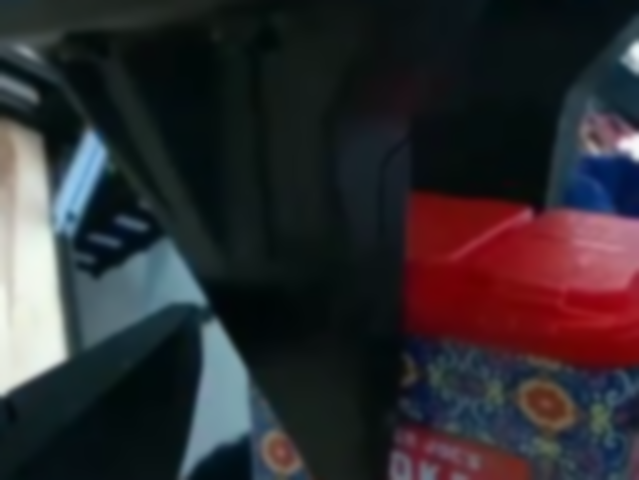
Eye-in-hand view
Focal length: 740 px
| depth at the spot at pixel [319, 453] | 10.9 cm |
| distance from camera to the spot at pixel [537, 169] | 13.8 cm |
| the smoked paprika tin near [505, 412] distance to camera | 9.9 cm |
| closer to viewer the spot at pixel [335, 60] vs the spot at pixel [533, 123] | The spot at pixel [335, 60] |
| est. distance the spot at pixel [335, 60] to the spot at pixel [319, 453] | 6.0 cm |
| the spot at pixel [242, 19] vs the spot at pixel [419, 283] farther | The spot at pixel [419, 283] |
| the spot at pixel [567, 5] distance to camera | 13.5 cm |
